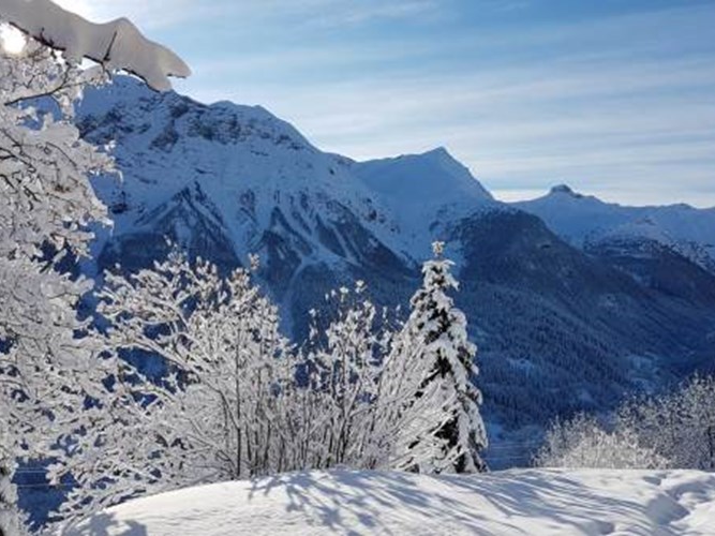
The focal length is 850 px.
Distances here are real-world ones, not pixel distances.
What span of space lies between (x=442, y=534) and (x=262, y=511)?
1221mm

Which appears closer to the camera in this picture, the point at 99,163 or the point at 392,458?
the point at 99,163

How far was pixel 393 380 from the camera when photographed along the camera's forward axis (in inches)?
417

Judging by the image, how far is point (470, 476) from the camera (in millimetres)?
8031

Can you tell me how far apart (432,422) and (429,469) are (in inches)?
277

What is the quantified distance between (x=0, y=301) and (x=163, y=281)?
675cm

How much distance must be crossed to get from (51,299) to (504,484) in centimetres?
438

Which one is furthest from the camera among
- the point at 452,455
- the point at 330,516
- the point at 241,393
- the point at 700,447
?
the point at 700,447

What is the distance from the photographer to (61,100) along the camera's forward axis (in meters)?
5.39

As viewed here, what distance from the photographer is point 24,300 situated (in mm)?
4426

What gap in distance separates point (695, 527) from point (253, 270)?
5.70 metres

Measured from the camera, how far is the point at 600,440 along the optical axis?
58178 mm

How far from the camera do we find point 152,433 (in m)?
10.9

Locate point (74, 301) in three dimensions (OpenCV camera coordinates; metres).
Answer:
(-1.70, 0.20, 5.11)

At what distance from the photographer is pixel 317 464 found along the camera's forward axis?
10.1 m

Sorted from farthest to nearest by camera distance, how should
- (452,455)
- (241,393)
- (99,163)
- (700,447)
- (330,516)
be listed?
(700,447) > (452,455) > (241,393) > (330,516) > (99,163)

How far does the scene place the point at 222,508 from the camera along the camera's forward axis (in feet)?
18.5

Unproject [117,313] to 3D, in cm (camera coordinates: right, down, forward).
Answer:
(-313, 59, 1107)

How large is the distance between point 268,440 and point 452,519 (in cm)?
454

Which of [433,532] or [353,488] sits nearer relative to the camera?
[433,532]

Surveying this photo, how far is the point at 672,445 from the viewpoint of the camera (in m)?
67.2

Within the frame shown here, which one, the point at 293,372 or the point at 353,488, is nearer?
the point at 353,488

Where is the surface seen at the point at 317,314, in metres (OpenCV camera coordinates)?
(-0.54, 0.64, 11.57)
